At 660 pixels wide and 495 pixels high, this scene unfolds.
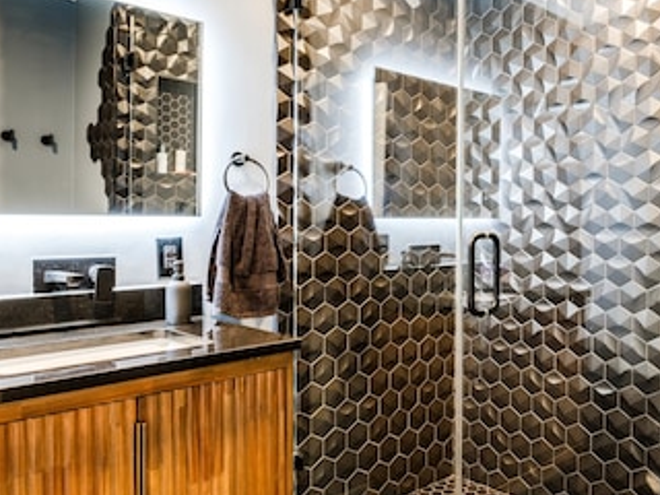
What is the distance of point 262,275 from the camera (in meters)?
2.20

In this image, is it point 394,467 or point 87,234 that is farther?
point 394,467

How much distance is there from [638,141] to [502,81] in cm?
56

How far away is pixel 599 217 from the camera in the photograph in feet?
6.97

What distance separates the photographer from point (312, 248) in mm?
2533

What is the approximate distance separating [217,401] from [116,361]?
251 millimetres

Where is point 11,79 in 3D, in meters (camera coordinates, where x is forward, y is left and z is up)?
(2.00, 0.89, 0.48)

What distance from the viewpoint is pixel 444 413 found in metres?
2.45

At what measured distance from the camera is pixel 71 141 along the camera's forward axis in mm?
2086

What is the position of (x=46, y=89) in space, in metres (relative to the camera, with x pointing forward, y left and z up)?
(2.05, 0.82, 0.47)

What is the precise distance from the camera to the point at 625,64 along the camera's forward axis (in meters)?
2.03

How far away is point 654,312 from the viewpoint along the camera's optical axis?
2034 millimetres

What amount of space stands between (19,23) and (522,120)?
1624 mm

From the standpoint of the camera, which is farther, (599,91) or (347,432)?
(347,432)

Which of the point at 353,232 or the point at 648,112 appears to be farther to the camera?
the point at 353,232

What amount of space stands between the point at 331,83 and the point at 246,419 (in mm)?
1373

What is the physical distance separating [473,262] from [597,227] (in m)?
0.46

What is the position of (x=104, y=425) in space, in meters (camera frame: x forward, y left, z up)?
(1.47, 0.47, -0.38)

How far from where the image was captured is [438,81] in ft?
7.84

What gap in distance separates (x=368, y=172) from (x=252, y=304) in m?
0.72

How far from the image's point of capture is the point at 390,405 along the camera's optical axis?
102 inches
